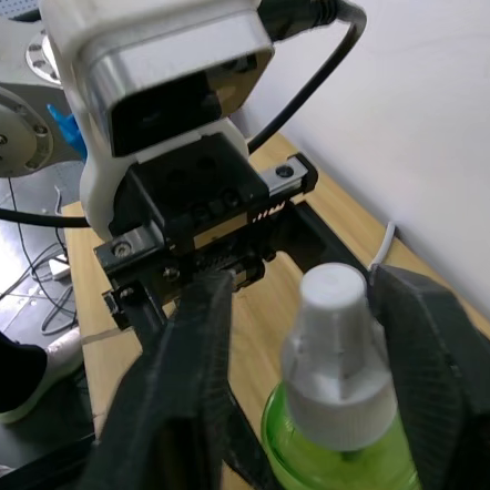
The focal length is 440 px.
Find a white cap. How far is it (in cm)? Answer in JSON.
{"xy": [342, 404], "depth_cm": 9.9}
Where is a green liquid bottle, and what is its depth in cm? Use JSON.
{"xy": [335, 442], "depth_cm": 10.5}
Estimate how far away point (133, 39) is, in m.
0.088
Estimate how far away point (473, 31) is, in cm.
26.4
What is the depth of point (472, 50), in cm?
27.0
